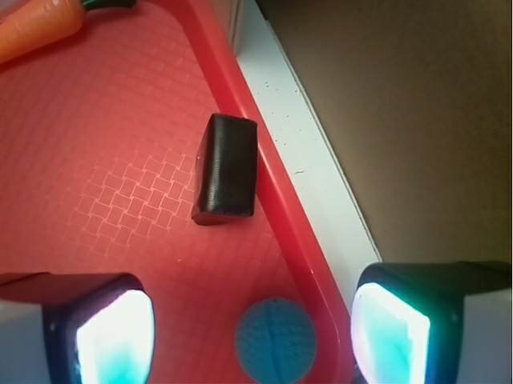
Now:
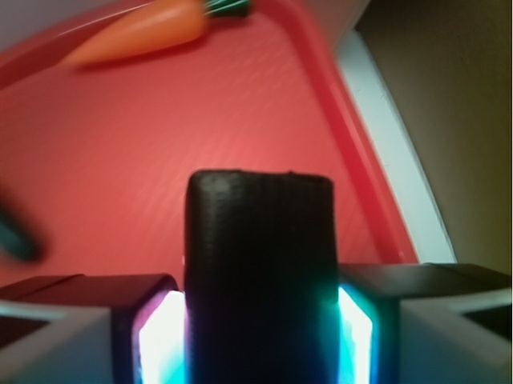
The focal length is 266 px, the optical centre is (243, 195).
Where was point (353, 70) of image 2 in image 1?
[262, 63]
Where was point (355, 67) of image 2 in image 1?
[264, 60]
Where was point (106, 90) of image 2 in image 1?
out of view
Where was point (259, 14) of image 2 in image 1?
[146, 3]
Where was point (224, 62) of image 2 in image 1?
[105, 59]
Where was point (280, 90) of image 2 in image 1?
[173, 89]
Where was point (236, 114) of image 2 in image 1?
[120, 118]
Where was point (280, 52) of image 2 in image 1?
[172, 45]
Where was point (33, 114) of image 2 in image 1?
out of view
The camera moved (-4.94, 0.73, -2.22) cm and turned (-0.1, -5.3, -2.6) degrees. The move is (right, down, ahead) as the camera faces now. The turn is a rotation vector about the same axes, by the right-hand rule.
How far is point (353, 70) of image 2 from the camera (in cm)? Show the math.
Match in image 1: (262, 63)
Lens distortion: small
With the camera's turn undone = (262, 63) rotated by (0.1, 5.3, 2.6) degrees = (293, 62)
Disparity in x = 293 - 353 = -60 px
Pixels from centre = 293 - 243 = 50 px
Depth = (focal length * move right - pixels from centre * move ahead) / disparity = (266 * (-4.94) - 50 * (-2.22)) / (-60) = (-1314.04 - (-111)) / (-60) = -1203.04 / (-60) = 20.1 cm
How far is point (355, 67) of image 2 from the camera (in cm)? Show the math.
Match in image 1: (264, 60)
Lens distortion: small
With the camera's turn undone = (264, 60) rotated by (0.1, 5.3, 2.6) degrees = (295, 59)
Disparity in x = 295 - 355 = -60 px
Pixels from centre = 295 - 243 = 52 px
Depth = (focal length * move right - pixels from centre * move ahead) / disparity = (266 * (-4.94) - 52 * (-2.22)) / (-60) = (-1314.04 - (-115.44)) / (-60) = -1198.6 / (-60) = 20.0 cm
